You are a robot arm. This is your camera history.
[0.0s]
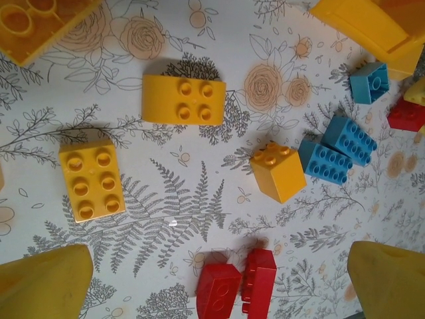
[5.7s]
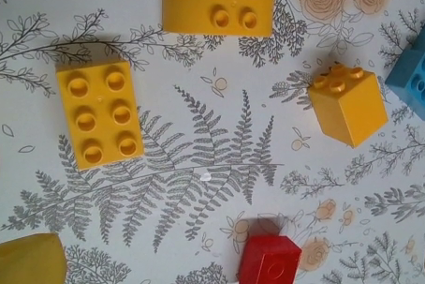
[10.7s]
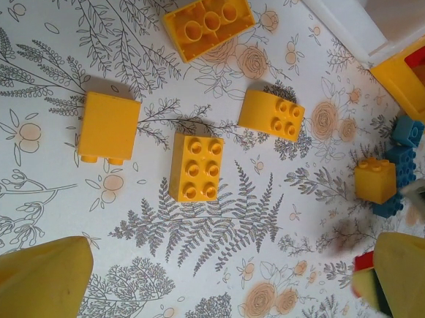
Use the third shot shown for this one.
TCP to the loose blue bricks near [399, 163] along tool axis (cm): 23.1
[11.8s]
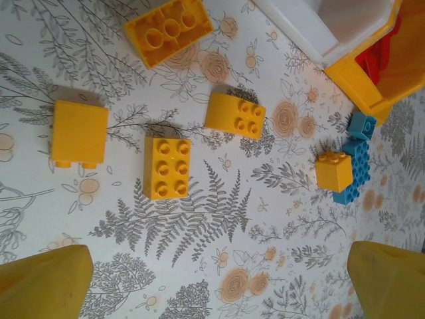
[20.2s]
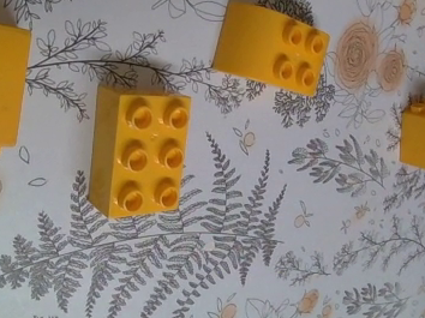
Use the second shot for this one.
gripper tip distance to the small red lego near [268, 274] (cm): 16.3
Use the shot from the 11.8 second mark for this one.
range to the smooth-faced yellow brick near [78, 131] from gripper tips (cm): 12.6
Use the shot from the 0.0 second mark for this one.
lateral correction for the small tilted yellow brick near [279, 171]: right
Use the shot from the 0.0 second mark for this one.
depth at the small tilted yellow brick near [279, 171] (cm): 21.8
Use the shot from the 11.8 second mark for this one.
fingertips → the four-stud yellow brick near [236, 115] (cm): 15.6
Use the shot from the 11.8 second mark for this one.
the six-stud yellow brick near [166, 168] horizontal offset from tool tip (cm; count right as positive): -3.8
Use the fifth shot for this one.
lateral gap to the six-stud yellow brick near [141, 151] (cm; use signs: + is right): -2.8
